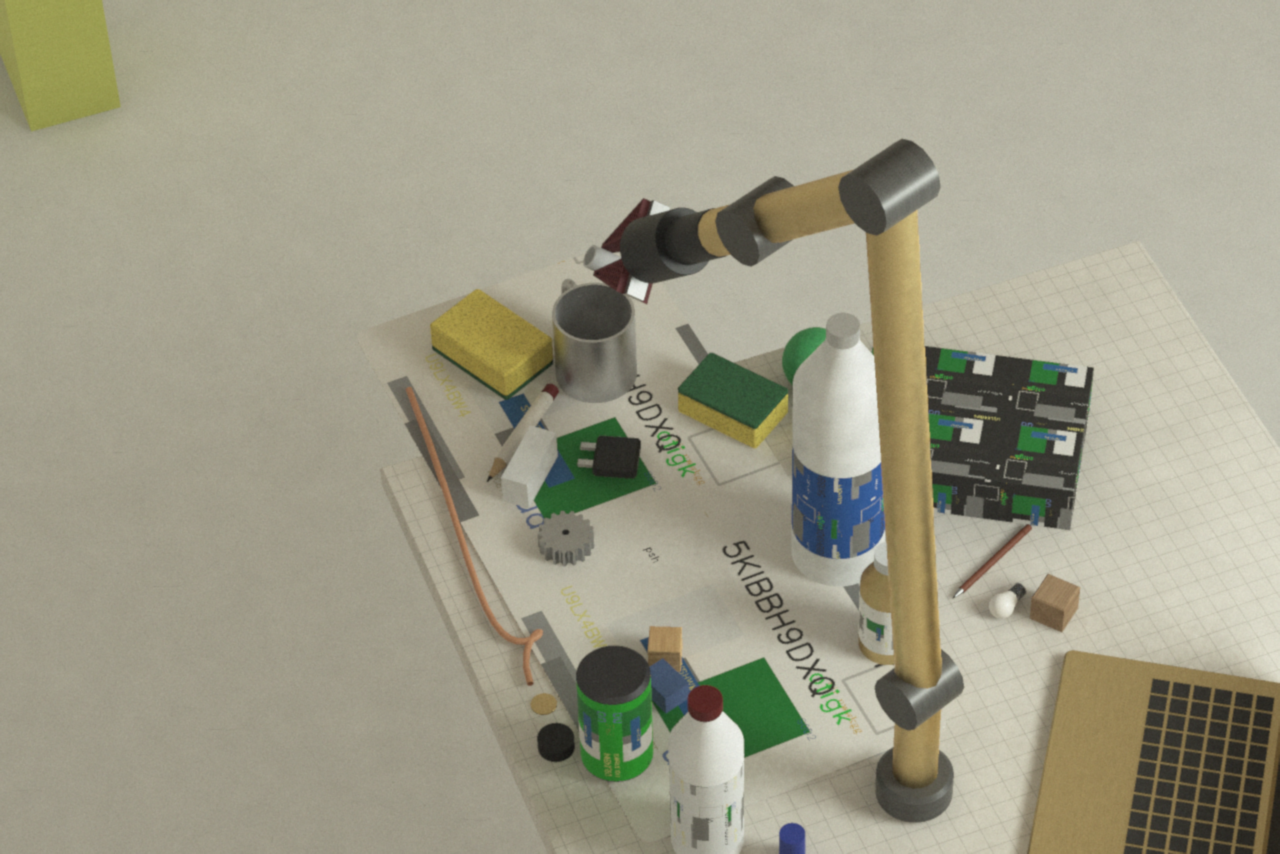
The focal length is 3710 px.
**depth from camera for pixel [679, 553]
Roughly is fine.**
Around 3.5 metres

**what depth is the box near [1006, 435] at
Roughly is fine.**
Around 3.5 metres

**which one is more distant pixel [285, 589] or the bottle near [706, 778]**
Pixel [285, 589]

**Which one is closer up, pixel [27, 51] or pixel [1001, 494]?**
Pixel [1001, 494]

**Is the can near [615, 713] farther from the camera than pixel [350, 838]?**
No

**Say how far the box near [1006, 435] is from the can near [615, 713]. Roughly is fine.**
Around 0.5 metres

